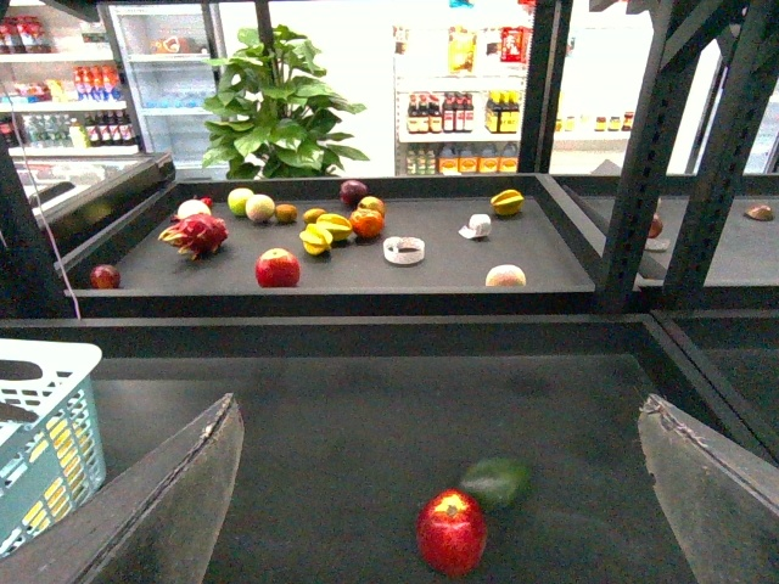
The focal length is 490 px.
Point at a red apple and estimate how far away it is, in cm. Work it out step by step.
Position in the image: (276, 268)
Opposite edges: (256, 267), (300, 267)
Size in pixels = 300 - 256 = 44 px
Physical size ≈ 9.2 cm
Distance = focal length * physical size / size in pixels = 490 * 9.2 / 44 = 102.5 cm
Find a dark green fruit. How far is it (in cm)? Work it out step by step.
Position in the image: (493, 481)
Opposite edges: (460, 483), (530, 483)
Size in pixels = 530 - 460 = 70 px
Physical size ≈ 8.6 cm
Distance = focal length * physical size / size in pixels = 490 * 8.6 / 70 = 60.2 cm
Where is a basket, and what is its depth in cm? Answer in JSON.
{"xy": [52, 465], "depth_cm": 51.6}
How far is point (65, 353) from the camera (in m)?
0.534
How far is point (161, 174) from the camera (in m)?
1.482
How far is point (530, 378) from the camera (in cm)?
79.8
